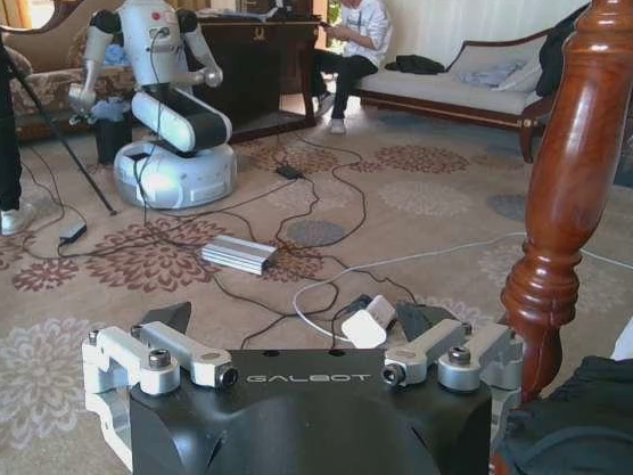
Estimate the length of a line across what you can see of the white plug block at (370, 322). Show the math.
Actual size ≈ 10.1 cm
Edges: (360, 310), (384, 340)
Size in the image = √((384 − 360)² + (340 − 310)²) = 38 px
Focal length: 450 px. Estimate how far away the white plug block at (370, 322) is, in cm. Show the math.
Depth = focal length × actual size ÷ size in the image = 450 × 10.1 ÷ 38 = 119.6 cm
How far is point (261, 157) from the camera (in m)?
2.812
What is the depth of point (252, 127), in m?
3.197
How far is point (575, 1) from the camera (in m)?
3.005
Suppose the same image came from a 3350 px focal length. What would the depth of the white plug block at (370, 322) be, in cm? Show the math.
Depth = focal length × actual size ÷ size in the image = 3350 × 10.1 ÷ 38 = 890.4 cm
